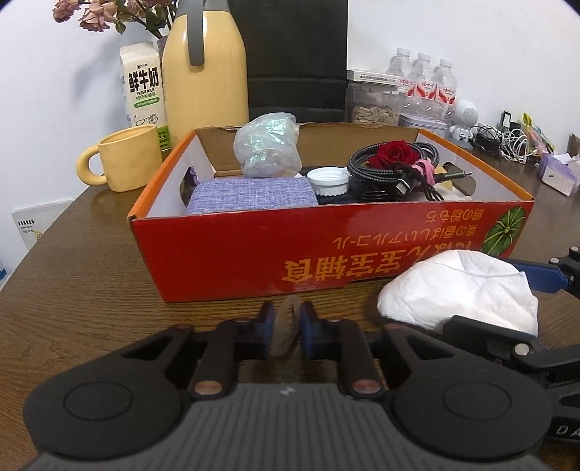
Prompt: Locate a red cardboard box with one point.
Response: column 236, row 253

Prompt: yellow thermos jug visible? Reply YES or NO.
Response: YES

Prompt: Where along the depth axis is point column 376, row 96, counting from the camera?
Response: 466 millimeters

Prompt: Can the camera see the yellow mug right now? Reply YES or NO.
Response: YES

